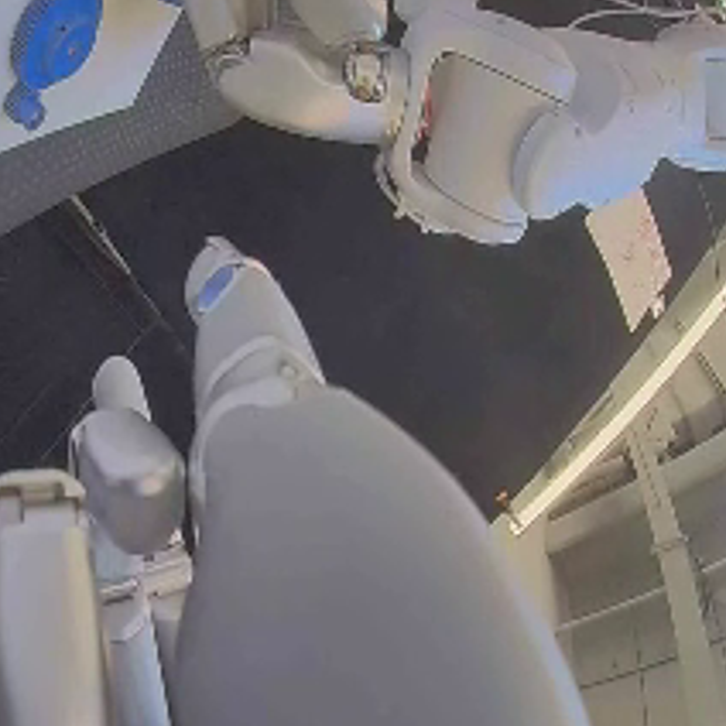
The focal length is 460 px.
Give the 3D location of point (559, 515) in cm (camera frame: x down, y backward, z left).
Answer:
(72.6, -280.0, -128.2)

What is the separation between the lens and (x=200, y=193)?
3.061 feet

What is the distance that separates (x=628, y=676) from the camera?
238.9 centimetres

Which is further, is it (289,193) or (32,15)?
(289,193)

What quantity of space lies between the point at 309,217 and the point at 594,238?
74.2cm

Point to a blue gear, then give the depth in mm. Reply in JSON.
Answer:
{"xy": [56, 22], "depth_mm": 192}

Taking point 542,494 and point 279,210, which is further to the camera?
point 542,494

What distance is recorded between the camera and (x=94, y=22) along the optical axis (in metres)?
0.219

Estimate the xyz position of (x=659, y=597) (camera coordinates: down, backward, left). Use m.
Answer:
(1.038, -2.436, -1.875)

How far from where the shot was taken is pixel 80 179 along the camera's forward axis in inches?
15.27

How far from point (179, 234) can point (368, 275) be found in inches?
16.54

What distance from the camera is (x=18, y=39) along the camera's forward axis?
0.183 metres

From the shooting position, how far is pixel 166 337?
0.865 meters

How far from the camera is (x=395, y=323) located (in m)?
1.090

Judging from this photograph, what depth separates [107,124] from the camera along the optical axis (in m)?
0.365

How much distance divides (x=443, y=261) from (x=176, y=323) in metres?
0.613

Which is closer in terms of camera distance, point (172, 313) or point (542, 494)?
point (172, 313)

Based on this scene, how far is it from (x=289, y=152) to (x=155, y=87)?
59.0 cm
